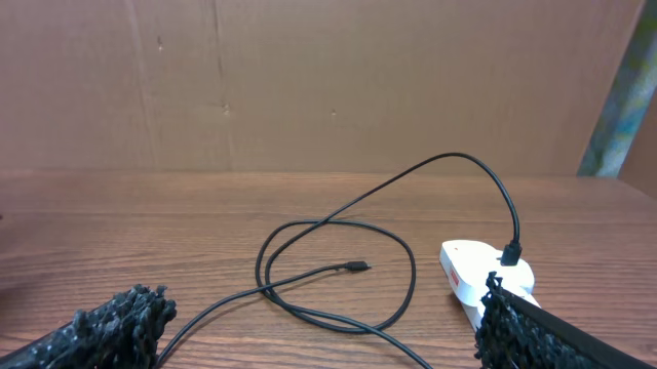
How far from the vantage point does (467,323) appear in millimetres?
315

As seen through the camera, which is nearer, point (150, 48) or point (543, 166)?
point (150, 48)

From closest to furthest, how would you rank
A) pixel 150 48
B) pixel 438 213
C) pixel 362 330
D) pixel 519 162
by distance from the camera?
1. pixel 362 330
2. pixel 438 213
3. pixel 150 48
4. pixel 519 162

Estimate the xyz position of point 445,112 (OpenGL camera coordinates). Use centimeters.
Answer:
(21.1, 12.5, -58.6)

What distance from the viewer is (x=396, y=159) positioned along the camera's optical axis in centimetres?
62.4

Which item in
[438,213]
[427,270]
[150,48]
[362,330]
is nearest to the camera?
[362,330]

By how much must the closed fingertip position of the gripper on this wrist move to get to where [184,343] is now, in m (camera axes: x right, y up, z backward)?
(-0.125, -0.108, -0.198)

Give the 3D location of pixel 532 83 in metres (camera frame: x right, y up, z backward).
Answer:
(0.352, 0.170, -0.562)

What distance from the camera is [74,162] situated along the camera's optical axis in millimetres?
641

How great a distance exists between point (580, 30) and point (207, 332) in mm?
679

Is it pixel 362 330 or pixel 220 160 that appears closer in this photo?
pixel 362 330

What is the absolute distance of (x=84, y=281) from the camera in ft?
1.190

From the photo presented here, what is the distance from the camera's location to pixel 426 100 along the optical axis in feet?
1.899

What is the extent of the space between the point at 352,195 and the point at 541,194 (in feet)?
1.046

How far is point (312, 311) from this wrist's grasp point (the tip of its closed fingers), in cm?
24.4

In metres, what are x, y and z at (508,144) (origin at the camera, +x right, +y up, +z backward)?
(0.336, 0.072, -0.607)

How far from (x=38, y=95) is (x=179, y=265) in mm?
471

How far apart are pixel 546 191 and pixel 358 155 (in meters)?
0.329

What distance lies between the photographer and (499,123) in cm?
59.2

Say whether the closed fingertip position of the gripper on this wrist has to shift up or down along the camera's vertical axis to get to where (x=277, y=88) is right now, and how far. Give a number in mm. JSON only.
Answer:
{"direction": "up", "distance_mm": 199}

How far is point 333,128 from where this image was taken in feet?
1.979

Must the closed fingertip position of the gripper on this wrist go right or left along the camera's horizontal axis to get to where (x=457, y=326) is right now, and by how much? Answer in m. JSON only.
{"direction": "right", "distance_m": 0.124}

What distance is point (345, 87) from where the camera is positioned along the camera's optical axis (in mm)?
573

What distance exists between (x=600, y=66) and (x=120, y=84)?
81.6cm

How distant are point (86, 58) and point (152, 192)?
0.256 metres

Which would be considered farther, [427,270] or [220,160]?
[220,160]

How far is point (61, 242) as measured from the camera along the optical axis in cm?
42.7
